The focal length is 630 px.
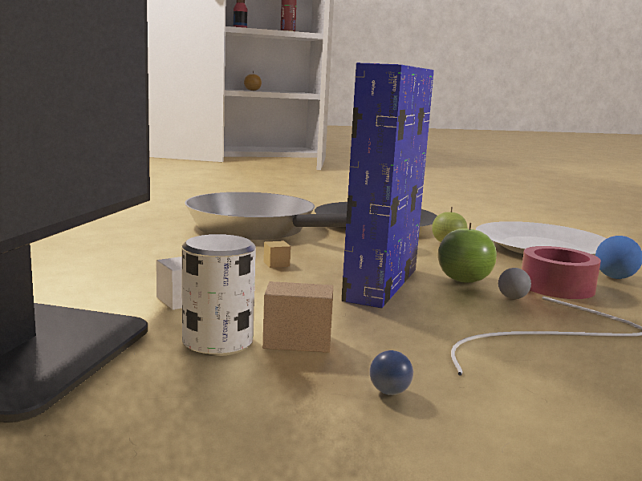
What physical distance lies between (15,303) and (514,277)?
595mm

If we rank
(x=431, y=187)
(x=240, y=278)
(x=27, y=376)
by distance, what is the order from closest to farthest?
1. (x=27, y=376)
2. (x=240, y=278)
3. (x=431, y=187)

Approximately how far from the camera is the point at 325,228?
1215mm

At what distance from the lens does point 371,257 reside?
0.79 metres

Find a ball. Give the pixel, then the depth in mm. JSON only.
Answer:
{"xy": [391, 372], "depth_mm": 559}

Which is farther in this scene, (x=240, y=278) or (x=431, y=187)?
(x=431, y=187)

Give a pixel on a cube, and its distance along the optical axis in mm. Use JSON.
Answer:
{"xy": [277, 254], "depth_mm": 942}

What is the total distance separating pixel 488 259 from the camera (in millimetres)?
887

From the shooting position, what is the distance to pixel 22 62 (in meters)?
0.56

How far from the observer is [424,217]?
1.29 m

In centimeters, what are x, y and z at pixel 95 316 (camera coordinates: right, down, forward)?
(-24.8, 8.4, 69.9)

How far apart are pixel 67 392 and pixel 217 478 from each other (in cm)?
18.1

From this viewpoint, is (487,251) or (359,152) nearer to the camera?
(359,152)

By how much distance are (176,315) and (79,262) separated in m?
0.26

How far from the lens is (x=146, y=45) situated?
77.9 centimetres

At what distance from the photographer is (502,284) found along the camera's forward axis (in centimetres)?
84.8

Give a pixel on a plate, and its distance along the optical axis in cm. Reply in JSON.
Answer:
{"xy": [539, 236], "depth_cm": 121.7}

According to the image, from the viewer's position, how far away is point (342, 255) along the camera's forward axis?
103.2 cm

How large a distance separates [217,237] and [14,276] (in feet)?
0.64

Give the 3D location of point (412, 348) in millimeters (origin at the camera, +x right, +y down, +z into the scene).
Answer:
(99, 116, 683)
